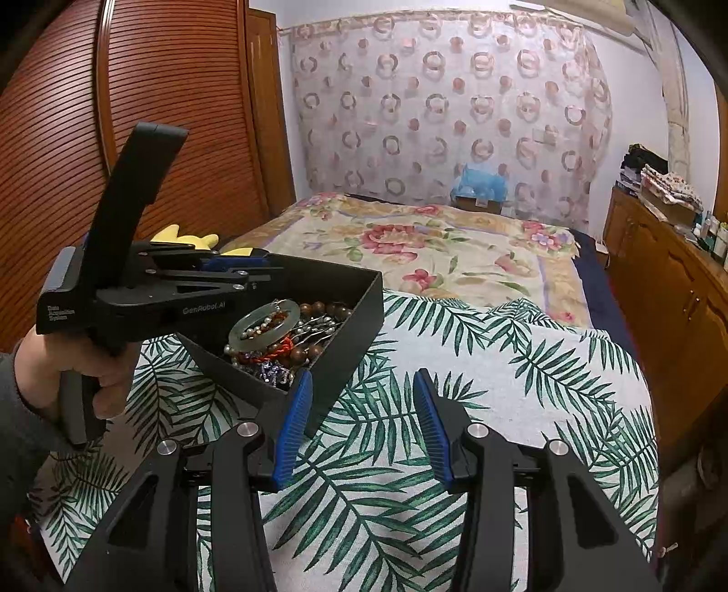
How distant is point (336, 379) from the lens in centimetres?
19.2

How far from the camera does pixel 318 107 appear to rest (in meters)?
1.737

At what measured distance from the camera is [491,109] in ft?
4.387

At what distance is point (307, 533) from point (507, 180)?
2.028 metres

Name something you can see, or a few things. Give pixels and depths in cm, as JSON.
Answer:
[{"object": "palm-leaf cloth", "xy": [478, 387], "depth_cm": 19.6}, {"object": "bed", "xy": [432, 255], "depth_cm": 93.3}]

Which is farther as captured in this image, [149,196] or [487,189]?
[487,189]

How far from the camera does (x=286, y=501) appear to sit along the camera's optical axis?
0.462 ft

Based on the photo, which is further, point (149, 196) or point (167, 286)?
point (167, 286)

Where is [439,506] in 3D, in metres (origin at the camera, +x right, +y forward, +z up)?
(0.046, 0.132, -0.119)

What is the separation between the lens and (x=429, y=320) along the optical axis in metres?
0.258

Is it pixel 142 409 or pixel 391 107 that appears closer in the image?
pixel 142 409

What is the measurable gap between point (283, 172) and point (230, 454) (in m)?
2.346

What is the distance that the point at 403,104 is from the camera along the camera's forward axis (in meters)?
1.535

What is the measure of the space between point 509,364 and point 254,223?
52.43 inches

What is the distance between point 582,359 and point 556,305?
605 millimetres

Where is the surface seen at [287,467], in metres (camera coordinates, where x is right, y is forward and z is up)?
(-0.021, 0.068, -0.045)

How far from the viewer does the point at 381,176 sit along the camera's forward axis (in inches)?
76.16

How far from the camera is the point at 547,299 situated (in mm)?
698
